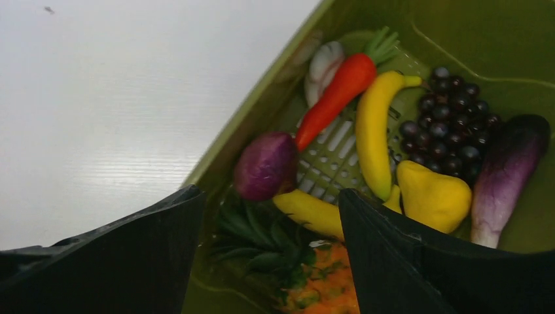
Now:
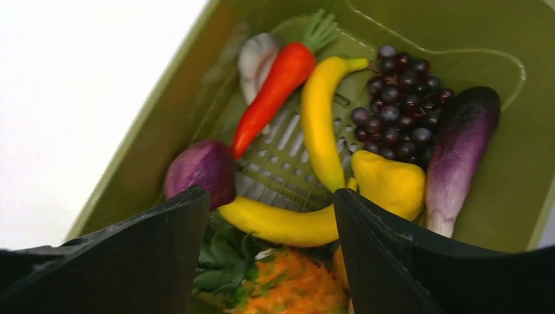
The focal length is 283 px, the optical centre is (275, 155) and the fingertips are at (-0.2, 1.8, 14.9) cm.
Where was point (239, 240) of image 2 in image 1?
[293, 228]
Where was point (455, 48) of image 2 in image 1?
[507, 76]
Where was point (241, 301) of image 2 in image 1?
[299, 283]
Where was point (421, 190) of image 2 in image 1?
[467, 202]
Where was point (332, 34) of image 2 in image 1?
[393, 50]
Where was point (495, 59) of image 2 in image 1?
[547, 92]
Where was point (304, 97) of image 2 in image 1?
[362, 105]
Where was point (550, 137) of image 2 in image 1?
out of view
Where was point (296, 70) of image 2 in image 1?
[361, 79]
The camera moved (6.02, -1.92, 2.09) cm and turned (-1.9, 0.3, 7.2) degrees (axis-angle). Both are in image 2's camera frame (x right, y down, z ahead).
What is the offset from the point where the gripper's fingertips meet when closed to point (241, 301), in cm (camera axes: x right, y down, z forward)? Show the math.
In image 1: (299, 283)
Lens distortion: small
Corrected for the turn = (299, 283) rotated by (1.9, -0.3, -7.2) degrees = (312, 268)
Parallax in x = 312 - 241 = 71 px
Pixels from centre = 312 - 275 = 37 px
Depth = (focal length * move right - pixels from centre * move ahead) / parallax = (283 * 6.02 - 37 * 2.09) / 71 = (1703.66 - 77.33) / 71 = 1626.33 / 71 = 22.9 cm
Right of the camera = (x - centre x) * depth / focal length = (241 - 275) * 22.9 / 283 = -2.8 cm
Down from the camera = (y - centre y) * depth / focal length = (301 - 155) * 22.9 / 283 = 11.8 cm
Offset = (right, down, depth) - fingertips = (-2.8, 11.8, 22.9) - (-0.2, 1.8, 14.9) = (-2.6, 10.0, 8.0) cm
If I closed now, would that point be between the fingertips? no
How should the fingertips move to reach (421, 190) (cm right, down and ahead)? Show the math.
In image 1: (467, 202)
Lens distortion: small
Corrected for the turn = (467, 202) rotated by (1.9, -0.3, -7.2) degrees = (468, 168)
Parallax in x = 468 - 421 = 47 px
Pixels from centre = 468 - 275 = 193 px
Depth = (focal length * move right - pixels from centre * move ahead) / parallax = (283 * 6.02 - 193 * 2.09) / 47 = (1703.66 - 403.37) / 47 = 1300.29 / 47 = 27.7 cm
Right of the camera = (x - centre x) * depth / focal length = (421 - 275) * 27.7 / 283 = 14.3 cm
Down from the camera = (y - centre y) * depth / focal length = (190 - 155) * 27.7 / 283 = 3.4 cm
Offset = (right, down, depth) - fingertips = (14.3, 3.4, 27.7) - (-0.2, 1.8, 14.9) = (14.5, 1.6, 12.8) cm
If I closed now, would that point be between the fingertips? no
